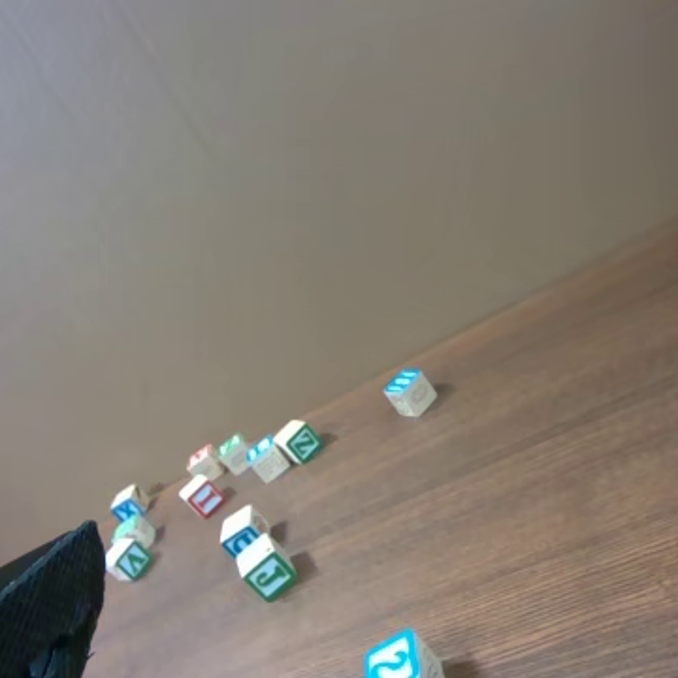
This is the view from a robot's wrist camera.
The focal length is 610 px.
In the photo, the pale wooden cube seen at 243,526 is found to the left of the gripper.
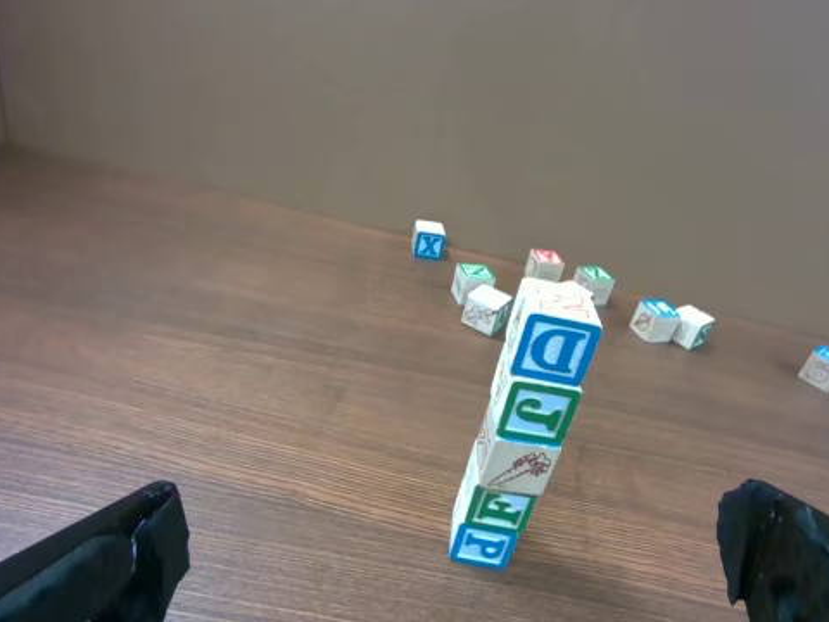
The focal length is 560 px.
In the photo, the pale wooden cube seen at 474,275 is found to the right of the gripper.
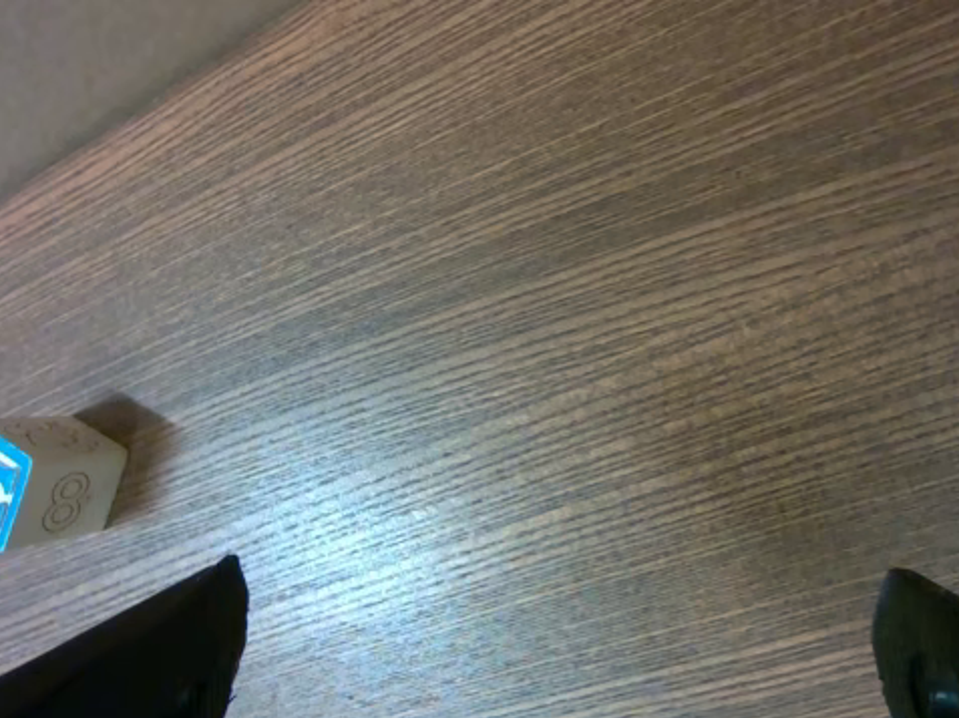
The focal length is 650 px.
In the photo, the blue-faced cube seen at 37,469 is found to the left of the gripper.
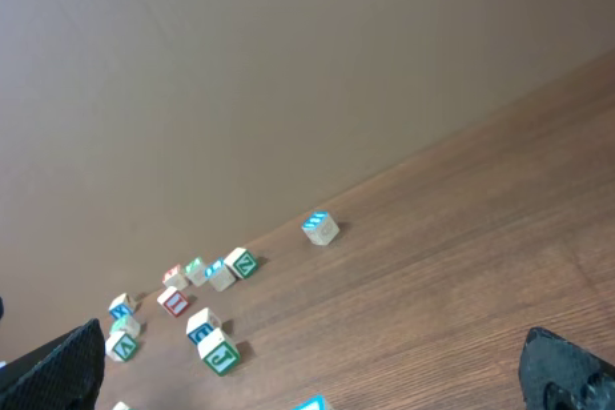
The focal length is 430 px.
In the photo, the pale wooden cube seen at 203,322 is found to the left of the gripper.
